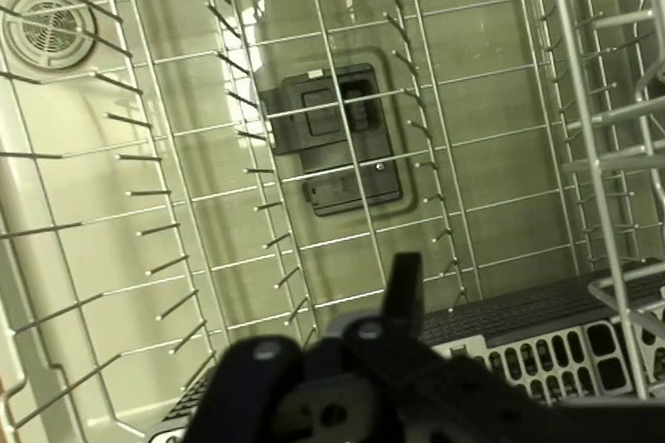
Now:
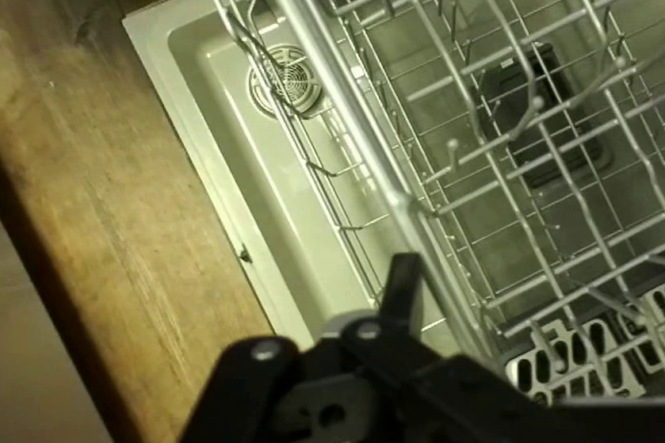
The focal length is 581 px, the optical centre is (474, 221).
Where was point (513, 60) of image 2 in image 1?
[322, 72]
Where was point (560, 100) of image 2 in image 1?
[366, 129]
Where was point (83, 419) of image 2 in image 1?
out of view
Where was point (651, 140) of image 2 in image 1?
[457, 198]
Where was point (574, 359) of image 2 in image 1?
hidden
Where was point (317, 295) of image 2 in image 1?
[40, 282]
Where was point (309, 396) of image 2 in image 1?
on the gripper
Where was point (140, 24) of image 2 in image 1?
out of view
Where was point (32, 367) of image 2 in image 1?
out of view
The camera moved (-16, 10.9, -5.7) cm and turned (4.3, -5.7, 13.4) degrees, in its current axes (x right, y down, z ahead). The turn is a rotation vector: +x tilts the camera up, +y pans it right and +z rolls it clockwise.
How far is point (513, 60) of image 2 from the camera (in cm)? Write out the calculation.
Same point in image 1: (322, 72)
Lens distortion: small
With the camera's turn undone = (322, 72) rotated by (-4.3, 5.7, -13.4) degrees = (360, 151)
Shift in x = 360 - 513 = -153 px
Pixels from centre = 360 - 474 = -114 px
Depth = (focal length × move right - pixels from centre × move ahead) / shift = (581 × (-16) - (-114) × (-5.7)) / (-153) = (-9296 - 649.8) / (-153) = -9945.8 / (-153) = 65.0 cm
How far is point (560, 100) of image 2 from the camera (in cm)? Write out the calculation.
Same point in image 1: (366, 129)
Lens distortion: small
With the camera's turn undone = (366, 129) rotated by (-4.3, 5.7, -13.4) degrees = (412, 194)
Shift in x = 412 - 560 = -148 px
Pixels from centre = 412 - 474 = -62 px
Depth = (focal length × move right - pixels from centre × move ahead) / shift = (581 × (-16) - (-62) × (-5.7)) / (-148) = (-9296 - 353.4) / (-148) = -9649.4 / (-148) = 65.2 cm
